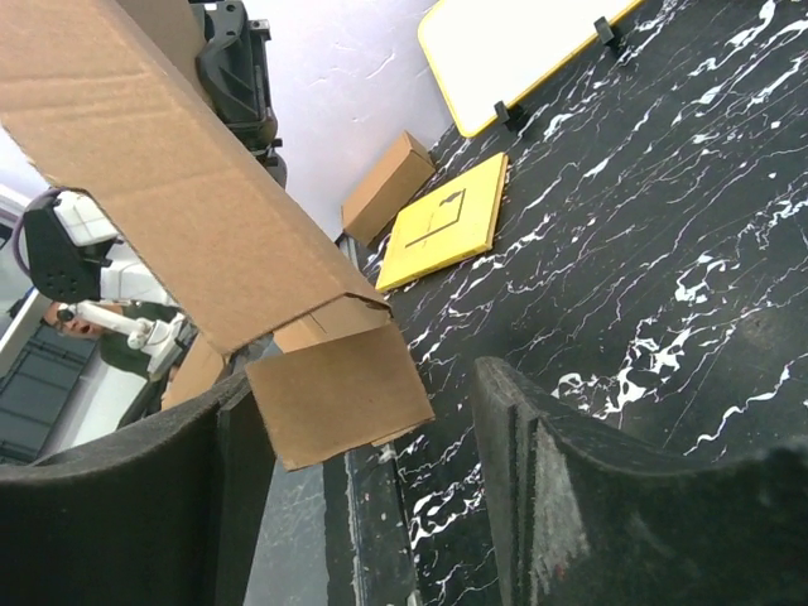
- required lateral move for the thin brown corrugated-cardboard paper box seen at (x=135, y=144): left
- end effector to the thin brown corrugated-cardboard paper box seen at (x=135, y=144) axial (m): 0.028
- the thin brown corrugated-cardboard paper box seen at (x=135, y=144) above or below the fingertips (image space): above
